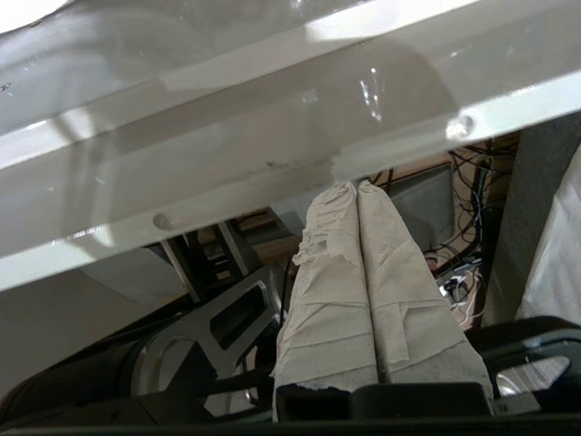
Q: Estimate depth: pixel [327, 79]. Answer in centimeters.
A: The camera is 15.3 centimeters from pixel [327, 79].
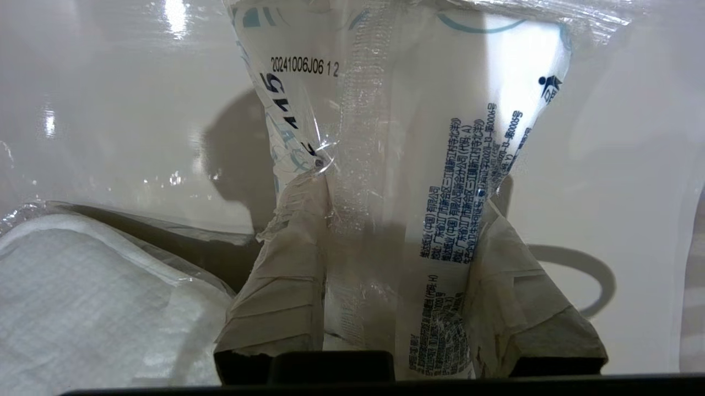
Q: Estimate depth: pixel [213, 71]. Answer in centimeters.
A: The camera is 12.7 centimeters from pixel [213, 71].
